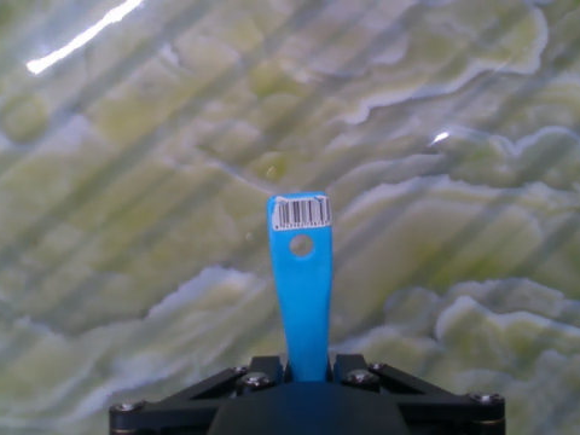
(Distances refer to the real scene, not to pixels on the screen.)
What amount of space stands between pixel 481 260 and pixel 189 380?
182 mm

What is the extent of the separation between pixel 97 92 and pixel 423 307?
220mm

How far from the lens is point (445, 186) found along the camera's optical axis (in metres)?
0.320

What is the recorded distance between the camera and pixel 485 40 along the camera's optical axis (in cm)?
32.3

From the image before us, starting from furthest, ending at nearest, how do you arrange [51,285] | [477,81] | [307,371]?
[477,81]
[51,285]
[307,371]

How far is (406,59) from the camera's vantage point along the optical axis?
31.9 centimetres

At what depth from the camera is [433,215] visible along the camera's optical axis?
12.56 inches

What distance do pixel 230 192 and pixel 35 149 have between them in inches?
4.12

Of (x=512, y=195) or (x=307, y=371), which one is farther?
(x=512, y=195)

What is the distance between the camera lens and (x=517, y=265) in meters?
0.323

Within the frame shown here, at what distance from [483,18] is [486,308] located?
0.571 feet

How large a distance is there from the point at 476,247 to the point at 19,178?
25.8 centimetres

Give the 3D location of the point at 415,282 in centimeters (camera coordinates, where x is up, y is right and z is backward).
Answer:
(-3.8, 7.3, -31.7)

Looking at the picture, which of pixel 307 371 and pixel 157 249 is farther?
pixel 157 249

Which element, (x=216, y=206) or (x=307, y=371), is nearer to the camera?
(x=307, y=371)

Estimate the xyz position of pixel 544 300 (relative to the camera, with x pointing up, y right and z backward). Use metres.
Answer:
(-0.050, 0.154, -0.324)

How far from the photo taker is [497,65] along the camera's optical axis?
324 mm

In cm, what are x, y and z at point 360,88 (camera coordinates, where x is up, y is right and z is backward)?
(7.5, 4.1, -31.6)

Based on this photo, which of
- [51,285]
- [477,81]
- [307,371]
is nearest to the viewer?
[307,371]

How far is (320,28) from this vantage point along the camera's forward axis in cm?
31.5

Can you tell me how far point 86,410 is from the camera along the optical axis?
300 mm

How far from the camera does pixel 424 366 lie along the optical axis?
0.317m

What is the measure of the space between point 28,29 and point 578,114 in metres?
0.320
